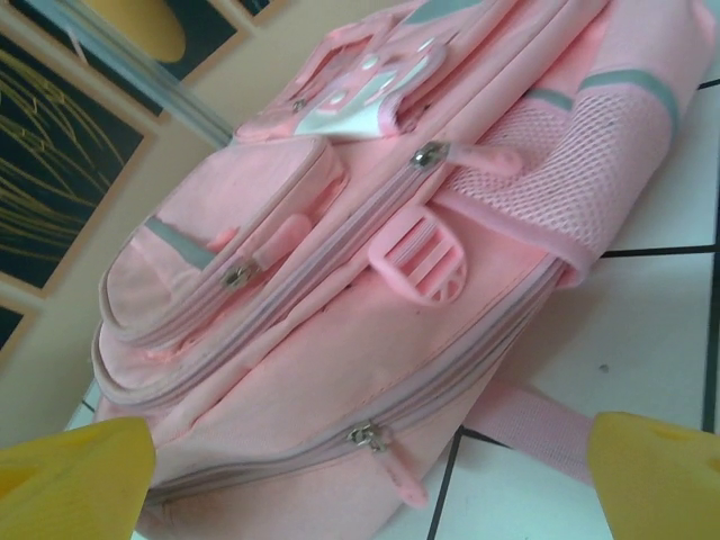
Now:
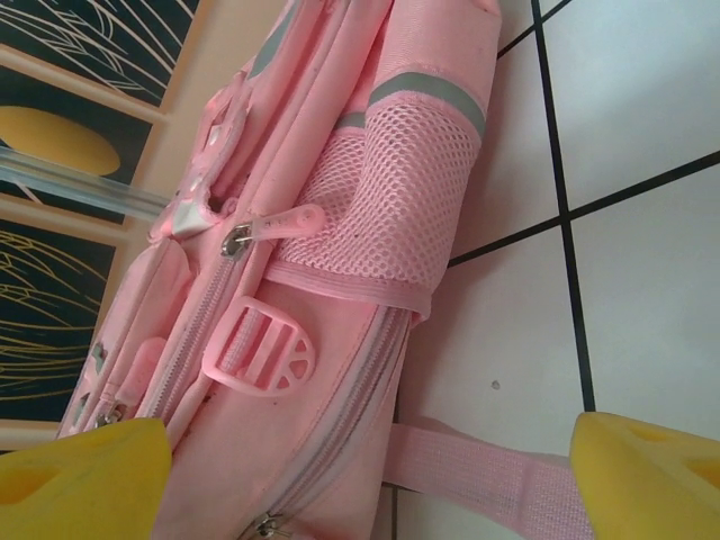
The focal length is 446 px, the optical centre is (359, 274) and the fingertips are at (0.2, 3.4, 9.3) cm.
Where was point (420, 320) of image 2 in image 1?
[568, 285]
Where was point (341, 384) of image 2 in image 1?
[485, 316]
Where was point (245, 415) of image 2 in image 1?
[386, 314]
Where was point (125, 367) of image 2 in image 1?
[269, 231]
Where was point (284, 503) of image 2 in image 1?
[391, 414]
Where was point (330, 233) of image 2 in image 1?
[515, 183]
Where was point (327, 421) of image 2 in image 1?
[464, 343]
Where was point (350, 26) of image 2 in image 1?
[571, 11]
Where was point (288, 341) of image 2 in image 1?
[451, 261]
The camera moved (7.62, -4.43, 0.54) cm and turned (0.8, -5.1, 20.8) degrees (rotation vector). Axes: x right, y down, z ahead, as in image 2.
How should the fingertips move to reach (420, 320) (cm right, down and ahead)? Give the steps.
Same point in image 1: (568, 285)
Lens distortion: small
With the camera's turn undone = (568, 285) rotated by (-0.8, 5.1, -20.8) degrees = (608, 206)
Disparity in x = 608 - 420 = 188 px
Pixels from centre = 608 - 359 = 249 px
Depth = (focal length * move right - pixels from centre * move ahead) / disparity = (446 * 7.62 - 249 * 0.54) / 188 = (3398.52 - 134.46) / 188 = 3264.06 / 188 = 17.4 cm
Right of the camera = (x - centre x) * depth / focal length = (420 - 359) * 17.4 / 446 = 2.4 cm
Down from the camera = (y - centre y) * depth / focal length = (320 - 274) * 17.4 / 446 = 1.8 cm
Offset = (right, down, depth) - fingertips = (2.4, 1.8, 17.4) - (0.2, 3.4, 9.3) = (2.2, -1.6, 8.1) cm
Between the fingers? no
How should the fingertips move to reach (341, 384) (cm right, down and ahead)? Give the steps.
Same point in image 1: (485, 316)
Lens distortion: small
With the camera's turn undone = (485, 316) rotated by (-0.8, 5.1, -20.8) degrees = (537, 267)
Disparity in x = 537 - 341 = 196 px
Pixels from centre = 537 - 359 = 178 px
Depth = (focal length * move right - pixels from centre * move ahead) / disparity = (446 * 7.62 - 178 * 0.54) / 196 = (3398.52 - 96.12) / 196 = 3302.4 / 196 = 16.8 cm
Right of the camera = (x - centre x) * depth / focal length = (341 - 359) * 16.8 / 446 = -0.7 cm
Down from the camera = (y - centre y) * depth / focal length = (384 - 274) * 16.8 / 446 = 4.1 cm
Offset = (right, down, depth) - fingertips = (-0.7, 4.1, 16.8) - (0.2, 3.4, 9.3) = (-0.9, 0.7, 7.5) cm
Between the fingers? no
